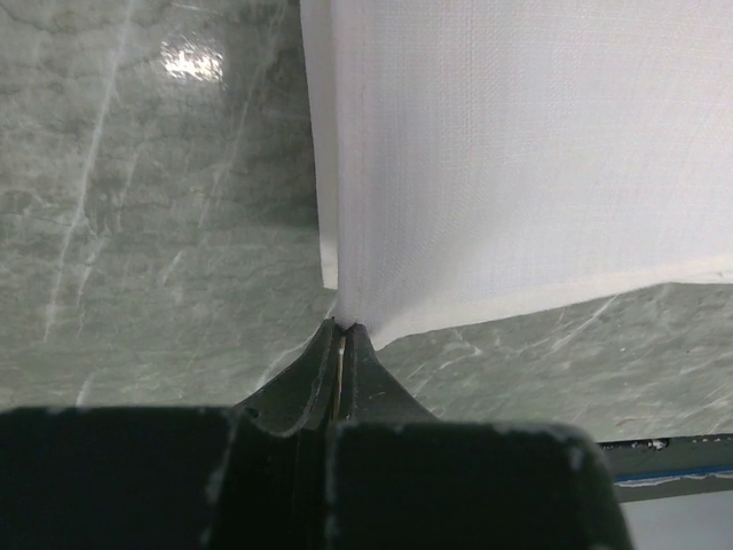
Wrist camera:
Q: Checking: how far is the point at column 569, row 362 from my camera right now? Tell me briefly.
A: That's 26.5 cm.
Q: More than 20 cm between the camera and the point at column 526, row 187? True or false?
A: False
Q: what's the real distance the point at column 675, row 115 to the point at column 277, row 421
Tell me briefly.
A: They're about 17.3 cm apart.
Q: What depth does the camera see the point at column 575, row 110 at? Tell me briefly.
A: It's 15.0 cm away.
Q: What is the distance between the camera and the point at column 591, row 24? Tell me briefly.
A: Estimated at 13.4 cm.
